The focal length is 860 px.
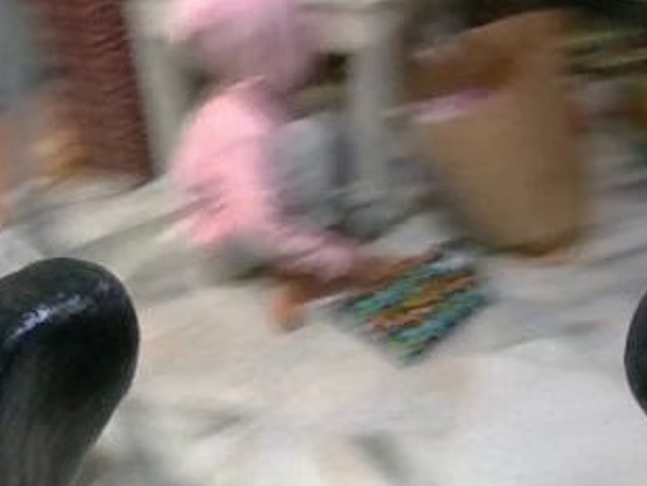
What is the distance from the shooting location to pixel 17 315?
78 mm

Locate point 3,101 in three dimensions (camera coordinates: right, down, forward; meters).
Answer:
(-0.250, -0.110, 0.668)

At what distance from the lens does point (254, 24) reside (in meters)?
1.184

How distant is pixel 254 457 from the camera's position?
1.082 metres

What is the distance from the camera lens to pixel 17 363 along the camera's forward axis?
7.4 cm

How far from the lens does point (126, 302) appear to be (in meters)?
0.099

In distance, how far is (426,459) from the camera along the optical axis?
106.7cm

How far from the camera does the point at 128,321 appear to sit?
9.9 centimetres

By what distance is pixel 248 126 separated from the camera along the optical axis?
4.070ft

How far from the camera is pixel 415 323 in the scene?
1.254m

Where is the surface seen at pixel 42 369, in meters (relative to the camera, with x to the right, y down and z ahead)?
(-0.026, 0.012, 0.079)
